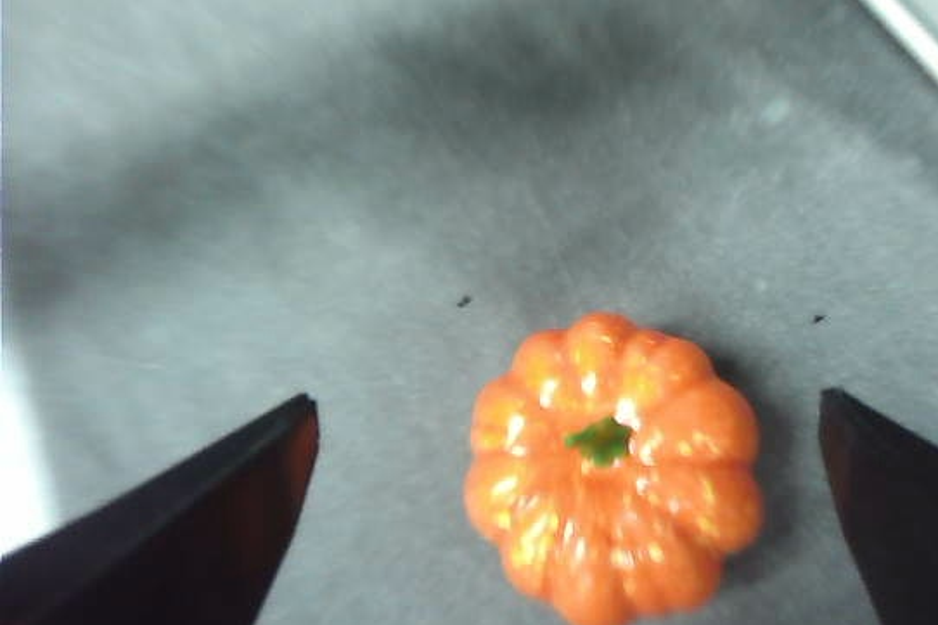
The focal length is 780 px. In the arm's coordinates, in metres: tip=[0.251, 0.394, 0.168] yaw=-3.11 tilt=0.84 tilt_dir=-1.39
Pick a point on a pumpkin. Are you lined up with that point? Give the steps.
Pumpkin: at (613, 464)
Spot straight below the gripper: (623, 492)
Gap right in the image ≈ -0.003 m
Gap up in the image ≈ 0.007 m
Image right, in the arm's axes = (cos(yaw), sin(yaw)) = (cos(-3.11), sin(-3.11)) = (-1.000, -0.032)
Image up, in the arm's axes = (-sin(yaw), cos(yaw)) = (0.032, -1.000)
Move = gap right × image right + gap up × image up = -0.003 × (-1.000, -0.032) + 0.007 × (0.032, -1.000) = (0.003, -0.007) m
Target = tip + move = (0.251, 0.394) + (0.003, -0.007) = (0.254, 0.387) m
Length of the move = √(0.003² + (-0.007)²) = 0.008 m
Lined up (within 0.02 m)? 0.008 < 0.02, so yes
